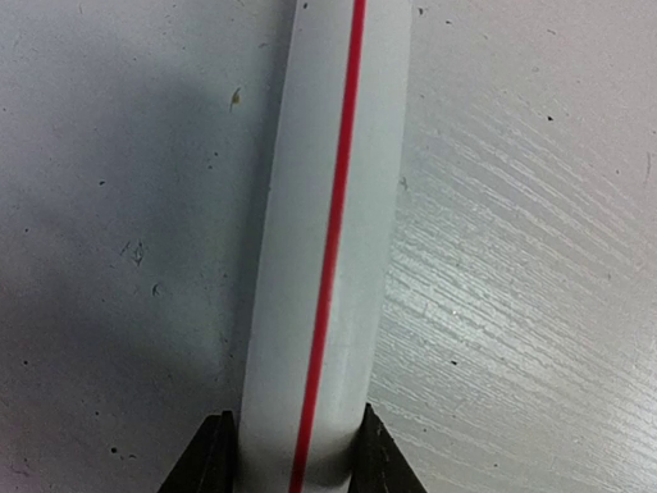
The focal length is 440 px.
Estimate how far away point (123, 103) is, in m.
0.099
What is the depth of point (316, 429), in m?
0.082
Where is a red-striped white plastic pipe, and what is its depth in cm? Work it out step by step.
Pixel: (329, 211)
Edge pixels: (268, 210), (390, 226)
Span in the image = sqrt((390 - 268)**2 + (226 - 210)**2) = 123 px
Physical span ~ 2.6 cm
Distance = focal length * physical span / span in the image = 440 * 2.6 / 123 = 9.3 cm
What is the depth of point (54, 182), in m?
0.098
